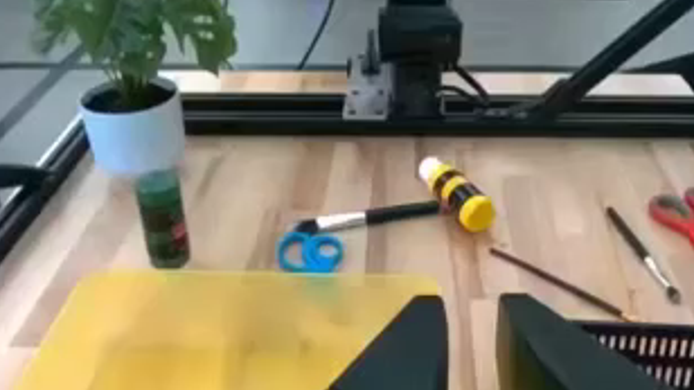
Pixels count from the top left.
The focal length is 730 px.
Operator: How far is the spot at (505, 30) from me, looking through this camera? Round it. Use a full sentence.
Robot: The camera sees the spot at (505, 30) at a depth of 338 cm.
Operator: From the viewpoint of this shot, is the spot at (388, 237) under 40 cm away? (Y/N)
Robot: N
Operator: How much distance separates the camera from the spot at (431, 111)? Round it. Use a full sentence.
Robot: The range from the camera to the spot at (431, 111) is 84 cm.
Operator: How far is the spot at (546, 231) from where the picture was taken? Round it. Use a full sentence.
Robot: By my estimate, the spot at (546, 231) is 66 cm from the camera.
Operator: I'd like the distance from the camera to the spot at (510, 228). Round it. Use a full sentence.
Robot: The spot at (510, 228) lies at roughly 67 cm from the camera.
